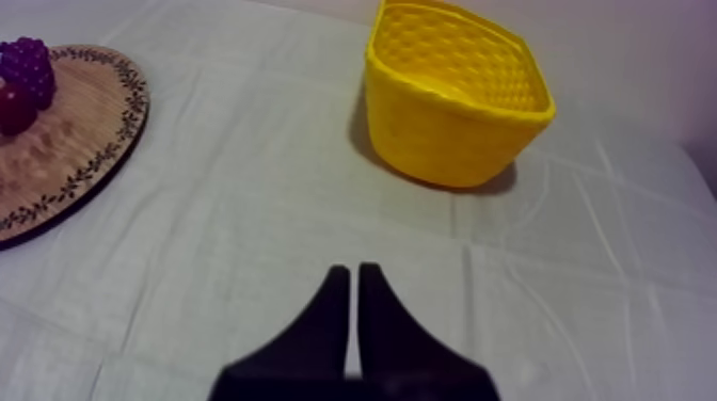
- How far is it from the board near 75,139 over to the basket near 448,132?
1. 339 millimeters 2. 595 millimeters
- 1
- Depth to point 37,211, please.
1. 252 millimeters 2. 423 millimeters
- 1
- How far is point 425,355 away from point 37,211?
1. 674 millimeters 2. 326 millimeters
- 2
- Out of the board near 75,139 and point 134,54, which is closer in?
1. point 134,54 2. the board near 75,139
- 2
- Depth estimate for point 425,355, please.
1. 78 millimeters 2. 37 millimeters
- 1
- From the camera's point of view, is the basket near 448,132 more than 500 millimeters away?
1. Yes 2. No
- 2
